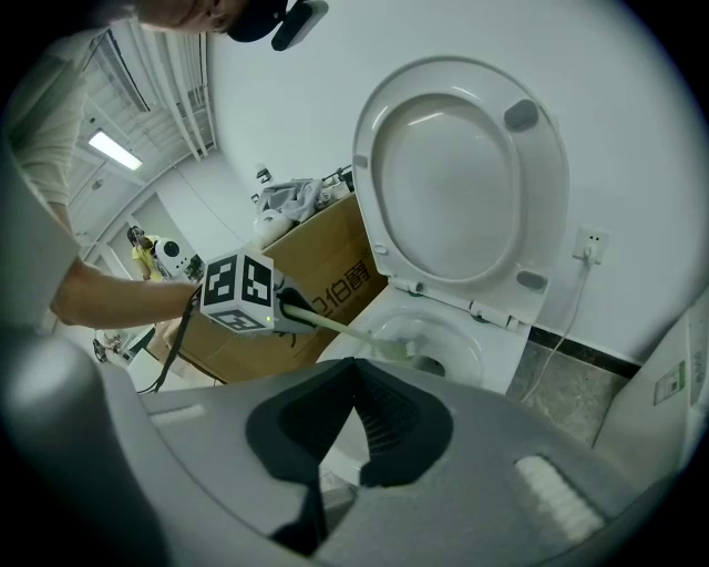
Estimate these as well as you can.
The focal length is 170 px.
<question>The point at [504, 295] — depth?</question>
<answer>20.7 cm</answer>
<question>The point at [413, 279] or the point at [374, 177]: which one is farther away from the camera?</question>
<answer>the point at [413, 279]</answer>
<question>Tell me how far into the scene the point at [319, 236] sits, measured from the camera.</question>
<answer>42.8 cm</answer>
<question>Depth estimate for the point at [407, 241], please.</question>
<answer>33.0 cm</answer>
